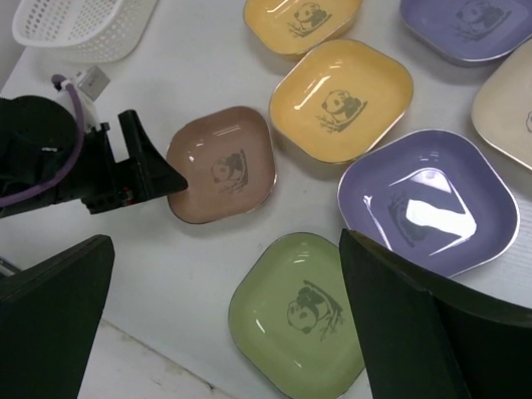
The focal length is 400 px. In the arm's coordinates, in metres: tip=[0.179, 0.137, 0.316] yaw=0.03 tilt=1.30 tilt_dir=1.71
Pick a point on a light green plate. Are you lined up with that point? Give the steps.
Light green plate: pixel (290, 315)
Going straight down, the gripper lands at: (344, 315)
Error right in the image ~ -0.055 m
Error up in the image ~ 0.003 m
Image right, in the arm's axes = (cos(yaw), sin(yaw)) = (cos(0.03), sin(0.03)) = (1.000, 0.030)
Image up, in the arm's axes = (-sin(yaw), cos(yaw)) = (-0.030, 1.000)
Move = error right * image right + error up * image up = -0.055 * (1.000, 0.030) + 0.003 * (-0.030, 1.000) = (-0.055, 0.001) m
Goal = tip + move = (0.179, 0.137) + (-0.055, 0.001) = (0.124, 0.138) m
Distance to move = sqrt((-0.055)**2 + 0.001**2) = 0.055 m
Lined up (within 0.02 m)? 0.055 >= 0.02, so no
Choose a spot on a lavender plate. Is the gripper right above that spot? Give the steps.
Lavender plate: pixel (424, 196)
Going straight down, the gripper lands at: (344, 315)
Error right in the image ~ 0.094 m
Error up in the image ~ 0.111 m
Image right, in the arm's axes = (cos(yaw), sin(yaw)) = (cos(0.03), sin(0.03)) = (1.000, 0.030)
Image up, in the arm's axes = (-sin(yaw), cos(yaw)) = (-0.030, 1.000)
Move = error right * image right + error up * image up = 0.094 * (1.000, 0.030) + 0.111 * (-0.030, 1.000) = (0.091, 0.114) m
Goal = tip + move = (0.179, 0.137) + (0.091, 0.114) = (0.270, 0.251) m
Distance to move = sqrt(0.091**2 + 0.114**2) = 0.146 m
Lined up (within 0.02 m)? 0.146 >= 0.02, so no
